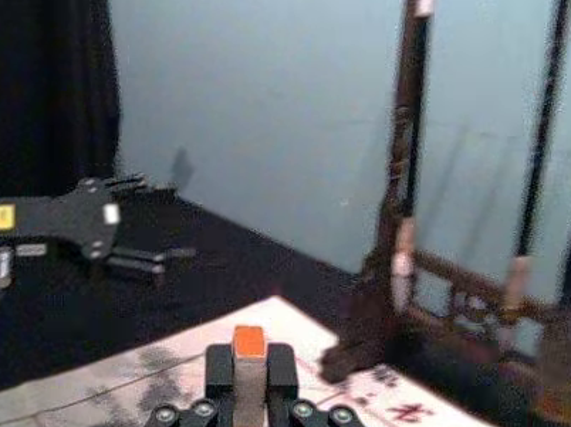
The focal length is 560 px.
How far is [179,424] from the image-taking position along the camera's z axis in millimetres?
128

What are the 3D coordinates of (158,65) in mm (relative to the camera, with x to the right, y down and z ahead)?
(-200, -234, 857)

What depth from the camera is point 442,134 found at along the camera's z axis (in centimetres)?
52.3

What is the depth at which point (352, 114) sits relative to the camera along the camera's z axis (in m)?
0.599

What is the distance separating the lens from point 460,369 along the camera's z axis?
0.469 metres

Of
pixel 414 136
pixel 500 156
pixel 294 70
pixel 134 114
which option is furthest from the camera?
pixel 134 114

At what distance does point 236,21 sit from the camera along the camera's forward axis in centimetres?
70.7

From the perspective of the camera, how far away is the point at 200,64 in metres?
0.775

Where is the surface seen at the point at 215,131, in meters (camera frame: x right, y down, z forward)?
(-0.100, -0.117, 0.780)

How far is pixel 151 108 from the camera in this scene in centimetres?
89.7

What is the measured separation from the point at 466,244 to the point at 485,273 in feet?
0.095

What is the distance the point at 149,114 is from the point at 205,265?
367 millimetres

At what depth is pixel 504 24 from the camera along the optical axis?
0.465 metres

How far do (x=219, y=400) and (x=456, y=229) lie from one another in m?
0.424

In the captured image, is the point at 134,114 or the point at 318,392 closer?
the point at 318,392

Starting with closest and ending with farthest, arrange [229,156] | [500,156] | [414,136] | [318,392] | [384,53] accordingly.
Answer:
[414,136] < [318,392] < [500,156] < [384,53] < [229,156]

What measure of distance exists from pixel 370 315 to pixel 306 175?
25.5cm

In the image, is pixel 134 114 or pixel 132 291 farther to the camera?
pixel 134 114

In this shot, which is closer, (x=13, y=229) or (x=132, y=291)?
(x=13, y=229)

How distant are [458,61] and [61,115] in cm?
69.0

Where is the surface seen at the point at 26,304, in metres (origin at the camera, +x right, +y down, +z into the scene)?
(-0.256, 0.090, 0.532)

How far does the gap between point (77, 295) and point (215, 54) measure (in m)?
0.378

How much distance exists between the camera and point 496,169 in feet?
1.613
